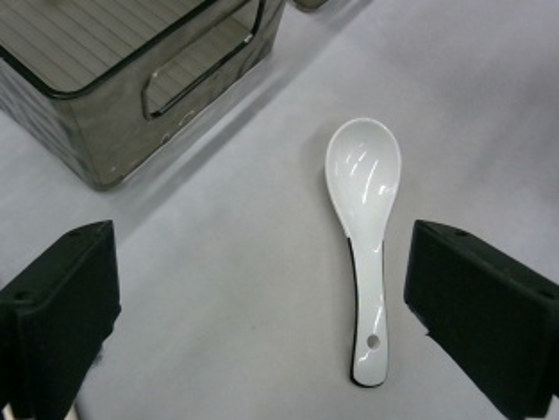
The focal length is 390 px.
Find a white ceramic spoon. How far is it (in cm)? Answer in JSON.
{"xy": [365, 235], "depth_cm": 19.6}
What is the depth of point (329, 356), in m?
0.182
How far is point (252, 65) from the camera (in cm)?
24.1
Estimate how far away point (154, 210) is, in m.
0.200
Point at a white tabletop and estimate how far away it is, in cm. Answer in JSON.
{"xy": [229, 294], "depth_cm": 18.8}
